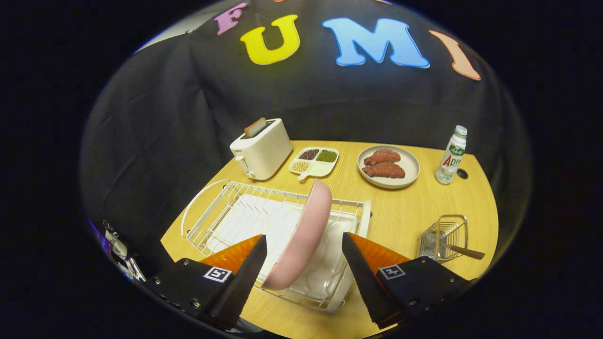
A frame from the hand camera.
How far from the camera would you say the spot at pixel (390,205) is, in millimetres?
roughly 339 millimetres

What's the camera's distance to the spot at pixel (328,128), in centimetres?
roughly 64.6 centimetres

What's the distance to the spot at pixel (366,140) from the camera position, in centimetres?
roughly 61.3 centimetres

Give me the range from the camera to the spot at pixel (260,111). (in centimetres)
roughly 68.4 centimetres

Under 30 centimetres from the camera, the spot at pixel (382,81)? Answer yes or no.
no

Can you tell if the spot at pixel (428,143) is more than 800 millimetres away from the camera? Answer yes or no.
no

